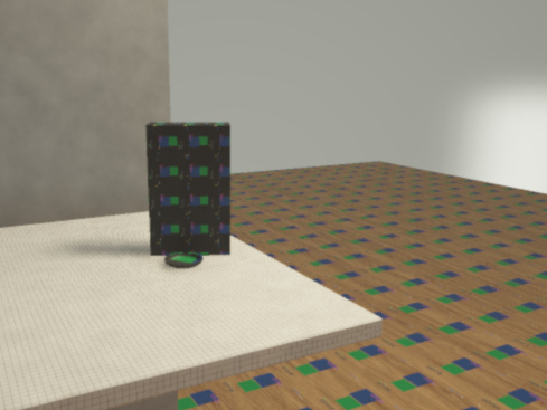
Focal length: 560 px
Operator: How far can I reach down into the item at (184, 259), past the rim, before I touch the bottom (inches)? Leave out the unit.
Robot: 0.3
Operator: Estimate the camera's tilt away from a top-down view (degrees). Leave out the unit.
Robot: 77
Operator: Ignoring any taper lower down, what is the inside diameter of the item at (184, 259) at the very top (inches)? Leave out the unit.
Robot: 2.6
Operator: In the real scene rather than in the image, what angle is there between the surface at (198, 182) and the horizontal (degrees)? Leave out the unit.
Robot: 90
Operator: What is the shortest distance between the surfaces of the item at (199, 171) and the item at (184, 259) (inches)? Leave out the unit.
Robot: 0.5
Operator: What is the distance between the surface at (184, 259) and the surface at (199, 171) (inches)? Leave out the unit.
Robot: 6.6
